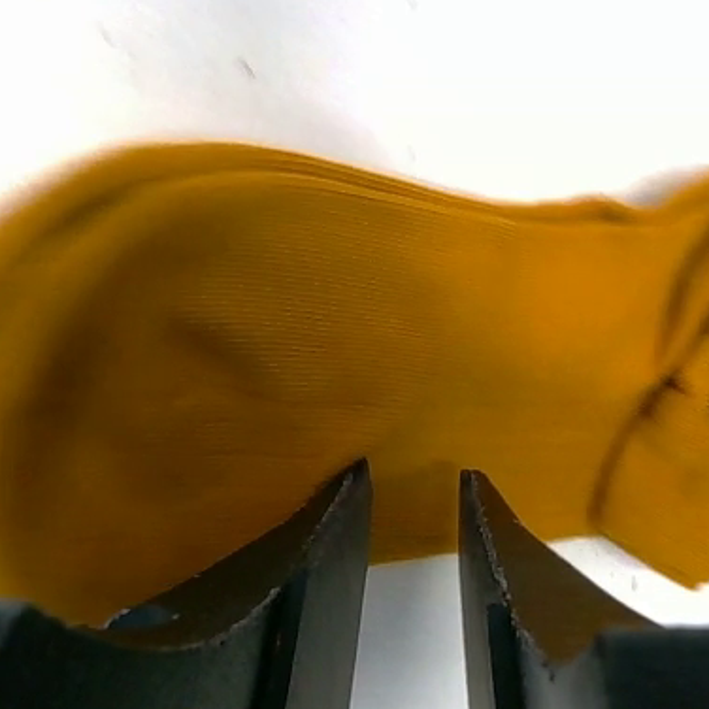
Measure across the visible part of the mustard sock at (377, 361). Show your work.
Physical span: about 8.2 cm
Endpoints: (365, 170), (390, 560)
Span in the image = sqrt((390 - 365)^2 + (560 - 170)^2) = 391 px
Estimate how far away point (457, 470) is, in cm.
16.7
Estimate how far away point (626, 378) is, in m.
0.18
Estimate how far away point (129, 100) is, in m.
0.12
